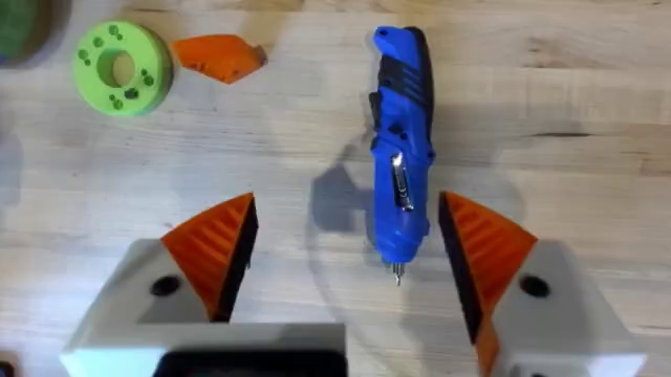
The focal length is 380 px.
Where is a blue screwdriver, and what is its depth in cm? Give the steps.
Pixel: (402, 100)
Endpoints: (400, 28), (404, 272)
Size in pixels = √((404 - 400)² + (272 - 28)²) = 244 px
Physical size ≈ 22.1 cm
Distance from the camera = focal length × physical size / size in pixels = 380 × 22.1 / 244 = 34.4 cm
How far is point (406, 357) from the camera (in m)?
0.38
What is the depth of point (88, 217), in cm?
39.8
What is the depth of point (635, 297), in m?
0.35
